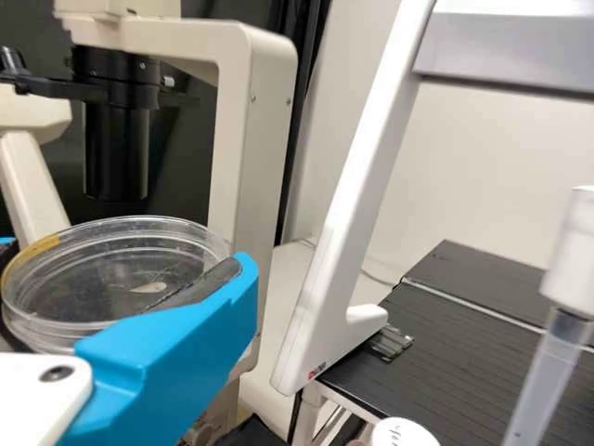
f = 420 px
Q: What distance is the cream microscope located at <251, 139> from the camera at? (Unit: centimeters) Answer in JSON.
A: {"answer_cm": 22.6}
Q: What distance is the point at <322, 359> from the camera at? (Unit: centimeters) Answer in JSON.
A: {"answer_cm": 30.9}
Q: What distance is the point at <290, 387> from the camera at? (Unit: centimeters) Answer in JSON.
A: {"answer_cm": 29.0}
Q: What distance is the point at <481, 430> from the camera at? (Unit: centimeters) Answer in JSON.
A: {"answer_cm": 29.1}
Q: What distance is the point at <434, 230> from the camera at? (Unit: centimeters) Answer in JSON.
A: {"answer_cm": 91.6}
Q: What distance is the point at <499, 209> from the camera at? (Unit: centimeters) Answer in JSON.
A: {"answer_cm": 83.7}
